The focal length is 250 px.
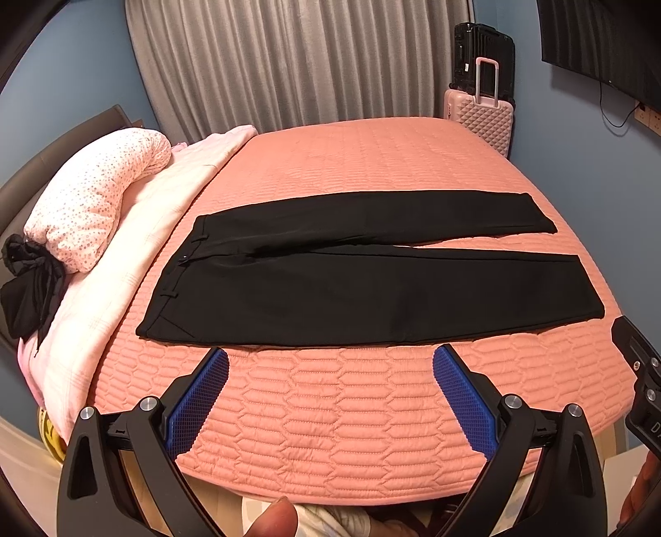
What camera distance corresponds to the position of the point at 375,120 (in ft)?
3.687

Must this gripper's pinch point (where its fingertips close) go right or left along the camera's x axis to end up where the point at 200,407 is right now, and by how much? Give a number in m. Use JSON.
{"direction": "left", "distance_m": 0.052}

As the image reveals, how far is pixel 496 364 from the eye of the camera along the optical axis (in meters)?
0.293

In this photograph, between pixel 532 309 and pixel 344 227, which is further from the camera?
pixel 344 227

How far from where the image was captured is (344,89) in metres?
1.364

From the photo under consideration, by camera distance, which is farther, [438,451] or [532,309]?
[532,309]

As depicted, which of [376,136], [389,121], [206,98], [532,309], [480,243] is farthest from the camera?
[206,98]

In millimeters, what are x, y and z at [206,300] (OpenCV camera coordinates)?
(-233, 41, 431)

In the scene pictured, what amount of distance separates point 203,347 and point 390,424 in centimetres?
30.9

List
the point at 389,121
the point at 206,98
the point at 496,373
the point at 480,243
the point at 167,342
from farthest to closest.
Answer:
the point at 206,98 → the point at 389,121 → the point at 480,243 → the point at 167,342 → the point at 496,373

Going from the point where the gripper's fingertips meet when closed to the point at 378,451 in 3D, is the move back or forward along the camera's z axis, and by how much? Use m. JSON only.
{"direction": "forward", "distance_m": 0.119}

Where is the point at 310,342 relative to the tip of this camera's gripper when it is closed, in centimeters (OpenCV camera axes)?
(-3.3, 5.6, 22.6)

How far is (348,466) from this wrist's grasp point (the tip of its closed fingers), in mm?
219

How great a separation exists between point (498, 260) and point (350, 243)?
0.288 meters

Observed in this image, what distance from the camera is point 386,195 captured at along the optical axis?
576 mm

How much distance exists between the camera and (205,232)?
0.582m

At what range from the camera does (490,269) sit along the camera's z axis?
400mm

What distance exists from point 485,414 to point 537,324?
37.4 cm

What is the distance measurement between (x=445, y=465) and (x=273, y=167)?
91.9cm

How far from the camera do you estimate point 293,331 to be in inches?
14.59

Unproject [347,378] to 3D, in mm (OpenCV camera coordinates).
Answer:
(18, 132, 319)

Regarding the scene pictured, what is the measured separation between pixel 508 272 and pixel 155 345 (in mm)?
663

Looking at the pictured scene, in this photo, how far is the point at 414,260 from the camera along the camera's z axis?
0.435 metres

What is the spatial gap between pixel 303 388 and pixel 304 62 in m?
1.738

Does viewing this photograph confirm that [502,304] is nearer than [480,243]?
Yes

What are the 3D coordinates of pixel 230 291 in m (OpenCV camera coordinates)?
(-0.185, 0.025, 0.437)

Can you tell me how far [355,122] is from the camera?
1.125 metres
